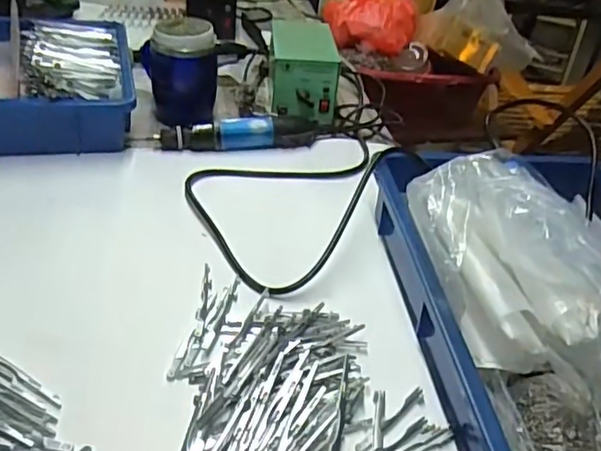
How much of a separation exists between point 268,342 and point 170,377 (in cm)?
8.4

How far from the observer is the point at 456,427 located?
0.452 metres

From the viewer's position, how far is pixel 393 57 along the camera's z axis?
41.78 inches

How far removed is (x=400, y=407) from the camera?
0.465m

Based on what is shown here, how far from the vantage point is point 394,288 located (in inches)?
23.27

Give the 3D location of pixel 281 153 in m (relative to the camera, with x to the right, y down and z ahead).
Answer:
(-0.026, -0.097, 0.777)

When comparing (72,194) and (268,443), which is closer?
(268,443)

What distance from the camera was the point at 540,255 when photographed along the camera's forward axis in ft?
1.588

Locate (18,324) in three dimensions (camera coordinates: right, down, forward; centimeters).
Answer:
(-24.0, 8.5, 49.1)

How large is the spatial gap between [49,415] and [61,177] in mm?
335

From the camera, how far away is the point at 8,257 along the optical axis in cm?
55.2

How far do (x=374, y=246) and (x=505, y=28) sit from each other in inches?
26.03

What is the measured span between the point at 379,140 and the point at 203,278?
40.5cm

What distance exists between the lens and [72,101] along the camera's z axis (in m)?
0.679

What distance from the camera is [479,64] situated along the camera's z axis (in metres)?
1.064

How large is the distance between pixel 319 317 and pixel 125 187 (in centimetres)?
29.5

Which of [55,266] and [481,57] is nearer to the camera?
[55,266]

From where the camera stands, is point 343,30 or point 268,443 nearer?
point 268,443

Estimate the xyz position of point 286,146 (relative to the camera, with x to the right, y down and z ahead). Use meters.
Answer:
(-0.019, -0.109, 0.793)

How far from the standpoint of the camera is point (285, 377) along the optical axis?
1.501 feet

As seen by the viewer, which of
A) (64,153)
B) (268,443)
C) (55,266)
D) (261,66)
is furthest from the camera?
(261,66)

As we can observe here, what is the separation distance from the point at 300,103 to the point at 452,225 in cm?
41.9

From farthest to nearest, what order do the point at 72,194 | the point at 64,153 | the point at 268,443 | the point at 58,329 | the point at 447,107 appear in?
the point at 447,107 → the point at 64,153 → the point at 72,194 → the point at 58,329 → the point at 268,443
